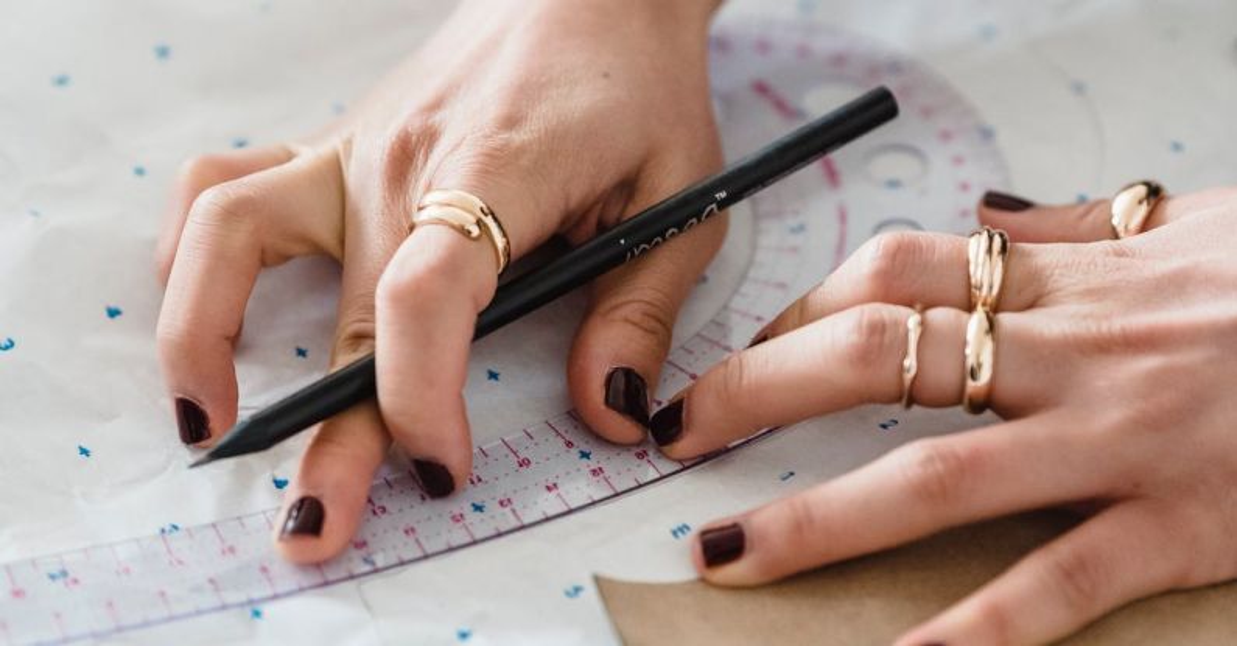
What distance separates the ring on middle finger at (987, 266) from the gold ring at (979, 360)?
2.5cm
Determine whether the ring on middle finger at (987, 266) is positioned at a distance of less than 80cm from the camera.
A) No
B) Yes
B)
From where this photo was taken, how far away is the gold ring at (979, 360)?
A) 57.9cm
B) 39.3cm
B)
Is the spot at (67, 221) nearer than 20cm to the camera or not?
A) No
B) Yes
A)
